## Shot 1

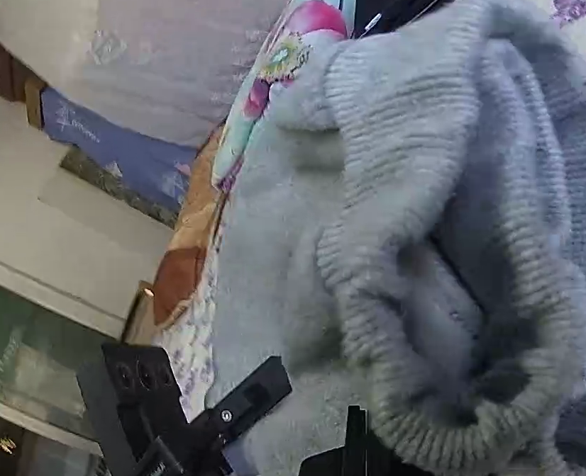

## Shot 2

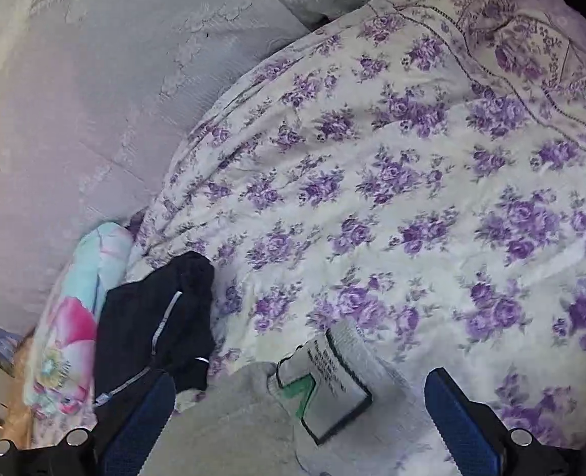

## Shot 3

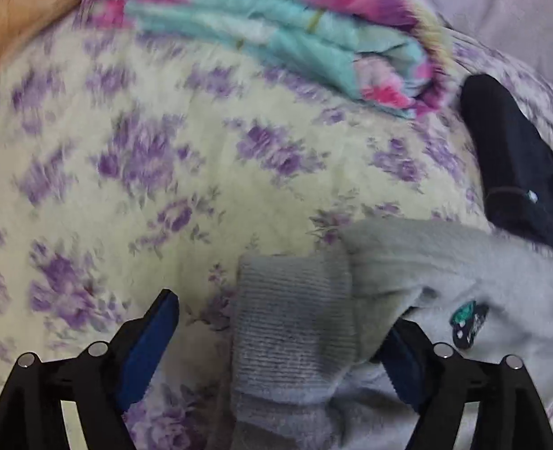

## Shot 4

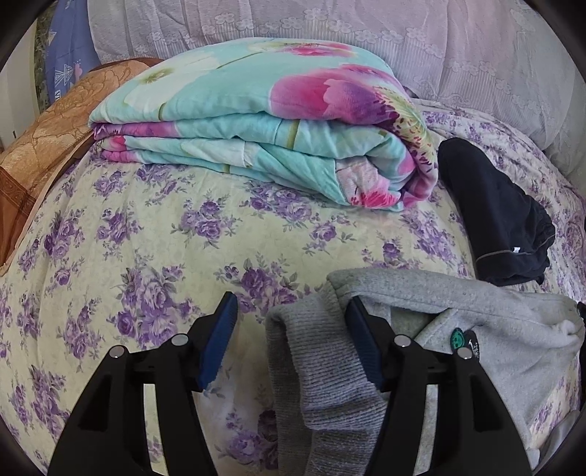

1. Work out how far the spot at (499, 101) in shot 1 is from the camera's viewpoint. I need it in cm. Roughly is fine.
8cm
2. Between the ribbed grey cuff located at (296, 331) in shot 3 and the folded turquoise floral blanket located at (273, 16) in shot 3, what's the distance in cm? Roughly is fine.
25cm
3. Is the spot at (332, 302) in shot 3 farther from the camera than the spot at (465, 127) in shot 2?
no
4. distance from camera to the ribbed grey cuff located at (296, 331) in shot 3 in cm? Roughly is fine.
9cm
